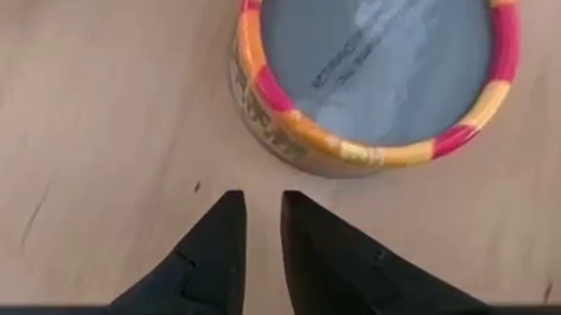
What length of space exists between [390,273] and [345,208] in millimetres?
60

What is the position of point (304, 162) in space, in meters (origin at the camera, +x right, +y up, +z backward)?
(0.006, -0.001, -0.117)

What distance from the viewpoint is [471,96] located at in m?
0.107

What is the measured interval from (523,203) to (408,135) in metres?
0.057

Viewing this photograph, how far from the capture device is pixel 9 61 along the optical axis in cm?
11.8

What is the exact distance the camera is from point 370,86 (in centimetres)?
10.4

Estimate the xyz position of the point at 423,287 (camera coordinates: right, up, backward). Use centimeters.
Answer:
(2.0, -1.8, -6.7)

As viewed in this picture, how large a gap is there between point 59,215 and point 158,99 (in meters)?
0.041

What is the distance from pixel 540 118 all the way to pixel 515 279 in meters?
0.047

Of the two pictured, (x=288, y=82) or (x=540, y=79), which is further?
(x=540, y=79)

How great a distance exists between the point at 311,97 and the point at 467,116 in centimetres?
3.4

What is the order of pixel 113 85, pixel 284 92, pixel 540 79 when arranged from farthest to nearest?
pixel 540 79 → pixel 113 85 → pixel 284 92

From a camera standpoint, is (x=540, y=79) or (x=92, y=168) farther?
(x=540, y=79)

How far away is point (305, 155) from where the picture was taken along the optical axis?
0.360ft

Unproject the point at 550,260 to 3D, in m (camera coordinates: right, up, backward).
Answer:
(0.075, -0.029, -0.139)

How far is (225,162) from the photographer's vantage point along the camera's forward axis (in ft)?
0.413

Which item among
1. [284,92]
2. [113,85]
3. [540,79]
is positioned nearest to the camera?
[284,92]

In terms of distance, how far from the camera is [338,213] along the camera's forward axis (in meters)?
0.130

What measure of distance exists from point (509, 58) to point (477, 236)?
0.173ft

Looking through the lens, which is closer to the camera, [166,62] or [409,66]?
[409,66]

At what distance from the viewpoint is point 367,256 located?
0.076 m

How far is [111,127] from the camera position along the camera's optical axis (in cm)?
12.1

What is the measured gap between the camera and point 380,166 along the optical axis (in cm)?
10.2
